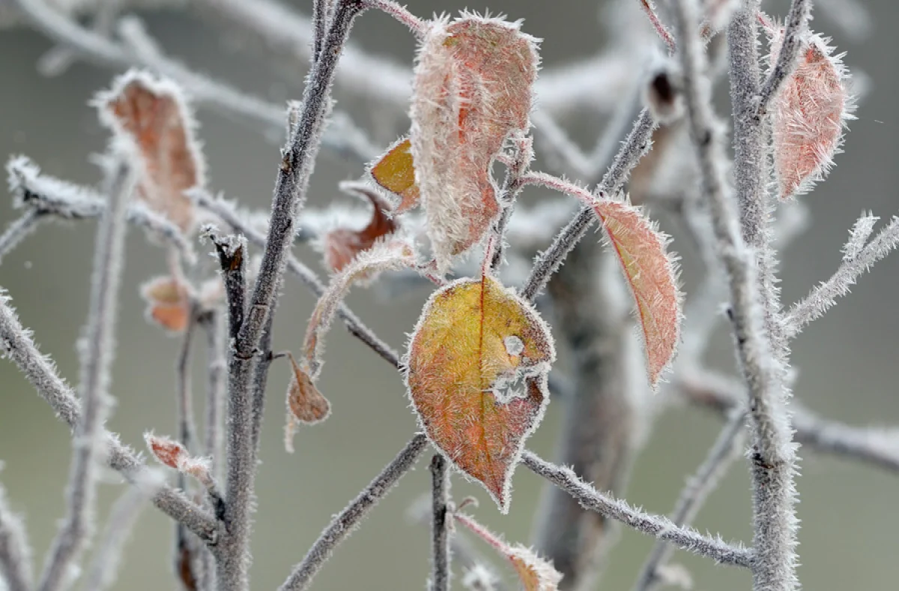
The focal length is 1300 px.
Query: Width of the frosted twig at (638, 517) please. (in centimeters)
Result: 0.4 cm
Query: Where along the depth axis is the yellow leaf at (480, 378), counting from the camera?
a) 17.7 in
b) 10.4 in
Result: b)
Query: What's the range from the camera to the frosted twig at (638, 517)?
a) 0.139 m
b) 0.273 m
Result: b)
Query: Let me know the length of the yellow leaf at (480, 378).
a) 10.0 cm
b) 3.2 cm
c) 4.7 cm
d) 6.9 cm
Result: c)
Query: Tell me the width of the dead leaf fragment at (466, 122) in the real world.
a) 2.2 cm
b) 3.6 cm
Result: a)
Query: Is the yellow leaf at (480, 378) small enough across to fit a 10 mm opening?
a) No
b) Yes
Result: a)
